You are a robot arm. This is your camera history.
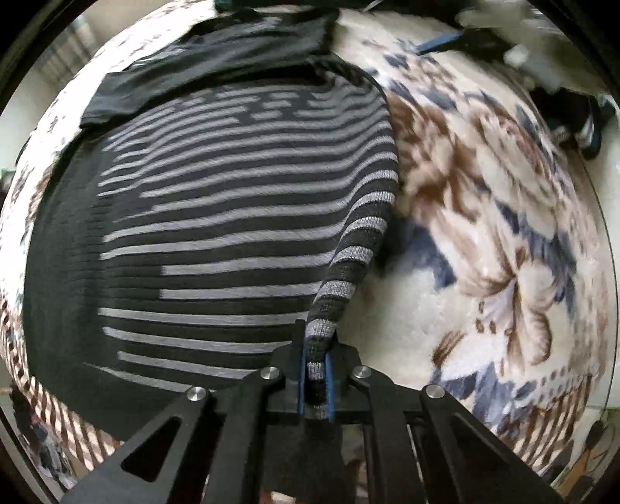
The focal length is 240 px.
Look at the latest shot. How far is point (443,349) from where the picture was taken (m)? 0.119 m
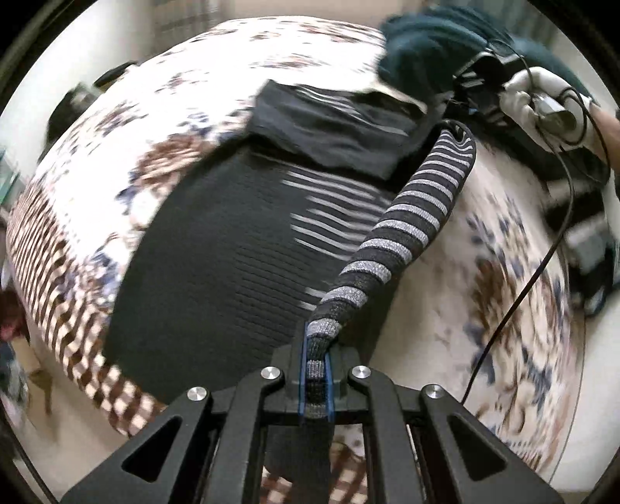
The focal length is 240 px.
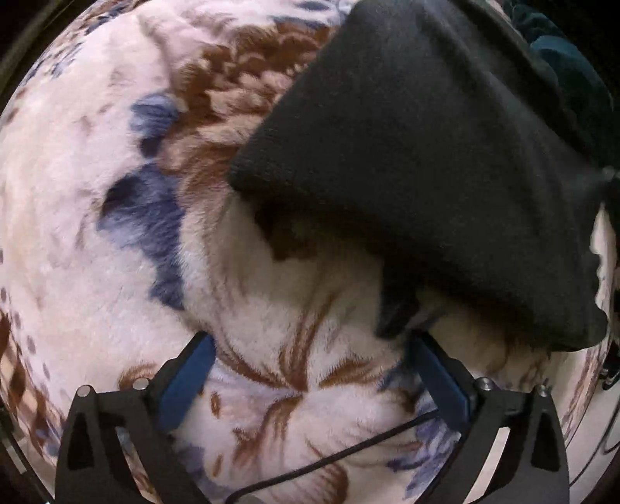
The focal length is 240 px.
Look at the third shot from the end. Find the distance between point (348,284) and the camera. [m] 0.094 m
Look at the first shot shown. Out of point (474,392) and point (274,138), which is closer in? Point (474,392)
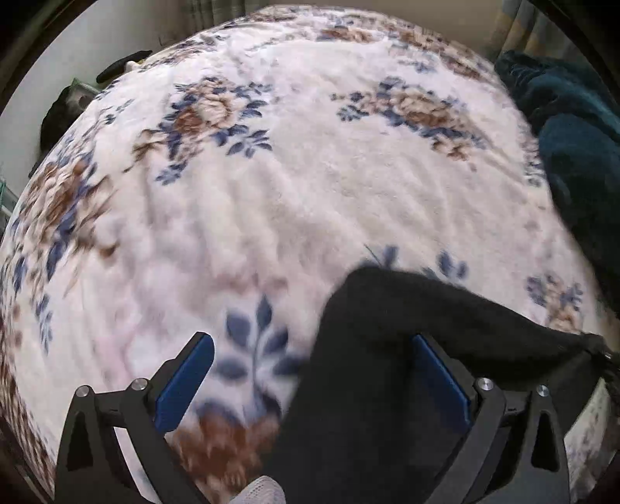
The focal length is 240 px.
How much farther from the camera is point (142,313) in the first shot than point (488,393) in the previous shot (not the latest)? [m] 0.053 m
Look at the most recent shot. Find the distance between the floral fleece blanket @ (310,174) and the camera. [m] 0.200 m
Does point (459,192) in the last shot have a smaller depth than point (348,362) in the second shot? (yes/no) No
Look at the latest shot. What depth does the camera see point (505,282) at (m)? 0.182 m
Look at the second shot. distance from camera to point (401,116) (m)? 0.408 m
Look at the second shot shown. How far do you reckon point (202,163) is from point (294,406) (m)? 0.339 m
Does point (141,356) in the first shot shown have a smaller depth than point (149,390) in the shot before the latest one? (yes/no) No
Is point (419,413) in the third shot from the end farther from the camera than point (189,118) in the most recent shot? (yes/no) No
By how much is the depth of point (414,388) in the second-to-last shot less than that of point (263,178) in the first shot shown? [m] 0.030 m
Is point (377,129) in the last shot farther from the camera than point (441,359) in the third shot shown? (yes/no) Yes
